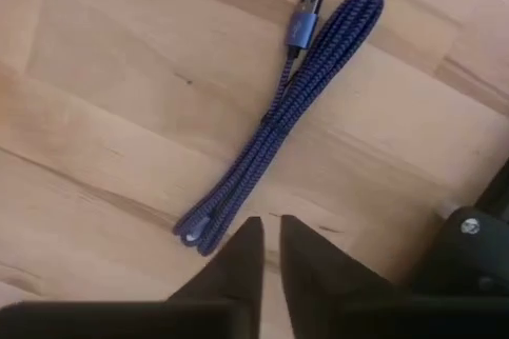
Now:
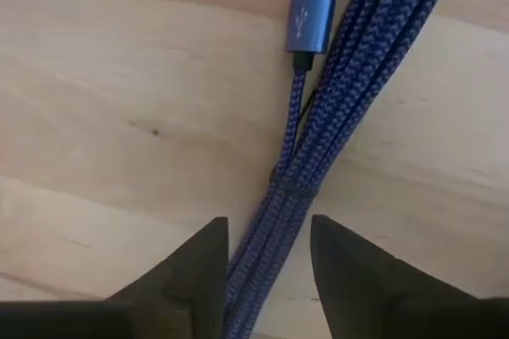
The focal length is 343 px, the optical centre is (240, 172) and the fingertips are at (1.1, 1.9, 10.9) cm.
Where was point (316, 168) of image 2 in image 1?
[291, 117]
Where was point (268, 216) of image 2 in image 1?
[258, 142]
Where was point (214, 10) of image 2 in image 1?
[242, 11]
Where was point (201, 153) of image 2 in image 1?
[216, 100]
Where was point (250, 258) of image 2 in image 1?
[242, 168]
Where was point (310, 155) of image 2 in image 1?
[289, 108]
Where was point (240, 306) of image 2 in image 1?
[225, 207]
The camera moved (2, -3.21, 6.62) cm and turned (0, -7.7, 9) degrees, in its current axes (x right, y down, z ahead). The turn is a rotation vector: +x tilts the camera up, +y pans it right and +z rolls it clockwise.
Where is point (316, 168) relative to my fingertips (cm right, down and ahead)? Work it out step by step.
Same point in image 1: (291, 117)
Lens distortion: small
Corrected for the turn = (291, 117) rotated by (0, 7.7, -9) degrees = (330, 104)
Shift in y = 104 - 168 = -64 px
Pixels from centre = 104 - 172 = -68 px
Depth = (focal length × move down - pixels from centre × move ahead) / shift = (343 × (-3.21) - (-68) × 6.62) / (-64) = (-1101.03 - (-450.16)) / (-64) = -650.87 / (-64) = 10.2 cm
Right of the camera = (x - centre x) × depth / focal length = (316 - 240) × 10.2 / 343 = 2.3 cm
Down from the camera = (y - centre y) × depth / focal length = (168 - 172) × 10.2 / 343 = -0.1 cm
From the fingertips = (right, down, depth) - fingertips = (2.3, -0.1, 10.2) - (1.1, 1.9, 10.9) = (1.2, -2.0, -0.7) cm
Between the fingers? no
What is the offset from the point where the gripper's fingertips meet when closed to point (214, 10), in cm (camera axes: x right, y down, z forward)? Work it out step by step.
Same point in image 1: (242, 11)
Lens distortion: small
Corrected for the turn = (242, 11) rotated by (0, 7.7, -9) degrees = (263, 8)
Shift in x = 263 - 214 = 49 px
Pixels from centre = 263 - 240 = 23 px
Depth = (focal length × move right - pixels from centre × move ahead) / shift = (343 × 2 - 23 × 6.62) / 49 = (686 - 152.26) / 49 = 533.74 / 49 = 10.9 cm
Right of the camera = (x - centre x) × depth / focal length = (214 - 240) × 10.9 / 343 = -0.8 cm
Down from the camera = (y - centre y) × depth / focal length = (10 - 172) × 10.9 / 343 = -5.1 cm
From the fingertips = (right, down, depth) - fingertips = (-0.8, -5.1, 10.9) - (1.1, 1.9, 10.9) = (-1.9, -7.0, 0.0) cm
Between the fingers? no
